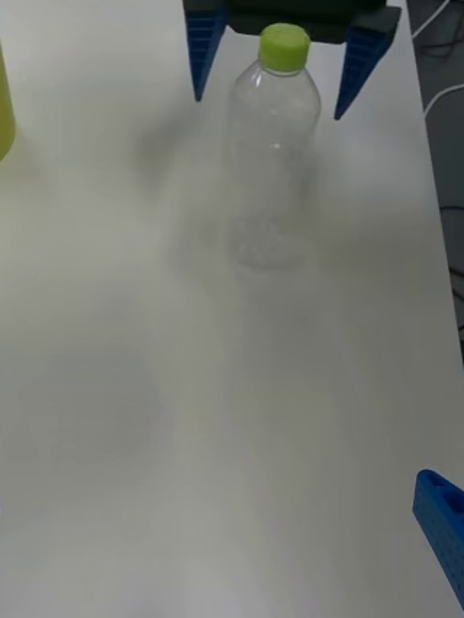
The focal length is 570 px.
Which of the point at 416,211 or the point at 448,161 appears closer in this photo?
the point at 416,211

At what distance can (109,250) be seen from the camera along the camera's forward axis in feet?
1.62

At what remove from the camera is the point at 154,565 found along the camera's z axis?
1.174 feet

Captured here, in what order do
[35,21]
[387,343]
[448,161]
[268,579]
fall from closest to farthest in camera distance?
[268,579] < [387,343] < [35,21] < [448,161]

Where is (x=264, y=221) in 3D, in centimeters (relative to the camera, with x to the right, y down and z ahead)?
(2.5, -6.7, 44.3)

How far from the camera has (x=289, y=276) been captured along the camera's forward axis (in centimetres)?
48.1

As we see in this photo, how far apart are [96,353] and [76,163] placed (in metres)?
0.21

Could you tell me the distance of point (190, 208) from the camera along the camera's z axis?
1.711ft

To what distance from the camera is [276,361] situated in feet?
1.44

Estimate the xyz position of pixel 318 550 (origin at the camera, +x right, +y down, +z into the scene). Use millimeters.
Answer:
(56, 157, 367)

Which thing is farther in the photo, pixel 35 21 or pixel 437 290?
pixel 35 21

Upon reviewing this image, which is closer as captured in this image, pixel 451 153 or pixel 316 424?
pixel 316 424

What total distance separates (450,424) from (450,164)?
1.52m

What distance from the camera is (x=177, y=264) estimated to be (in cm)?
48.6

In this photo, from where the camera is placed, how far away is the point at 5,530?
36.6 centimetres

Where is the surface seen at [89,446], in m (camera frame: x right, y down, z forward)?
(-0.101, 0.097, 0.398)

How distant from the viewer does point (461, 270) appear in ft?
5.06

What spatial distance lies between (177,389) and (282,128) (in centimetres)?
19.7

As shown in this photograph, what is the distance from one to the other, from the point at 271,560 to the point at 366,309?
21.0 centimetres

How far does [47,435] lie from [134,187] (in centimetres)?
24.8

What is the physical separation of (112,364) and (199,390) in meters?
0.07

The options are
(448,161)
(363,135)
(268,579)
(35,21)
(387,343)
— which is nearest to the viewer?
(268,579)

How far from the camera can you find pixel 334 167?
1.817 ft
